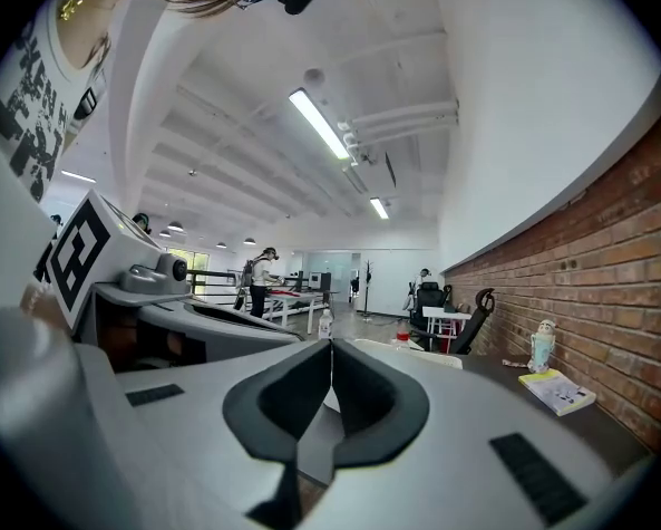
Tell me how far into the scene the spot at pixel (x=181, y=280) sits, measured from the camera. [meters] Just the number.
=> 0.11
Give me the depth of the spot at pixel (x=398, y=186). [meters] Just the number.
=> 3.41
What's the depth to the spot at pixel (x=287, y=204)? [meters] Just the number.
=> 5.40
For this image, determine the depth of the spot at pixel (x=188, y=176). [meters] Just the number.
=> 3.40
how far away is the spot at pixel (x=385, y=298) from the camera in this shot
[meters] Just the number.
=> 5.04
Estimate how far from the lens the spot at pixel (x=274, y=166) is. [meters] Just the number.
=> 3.53
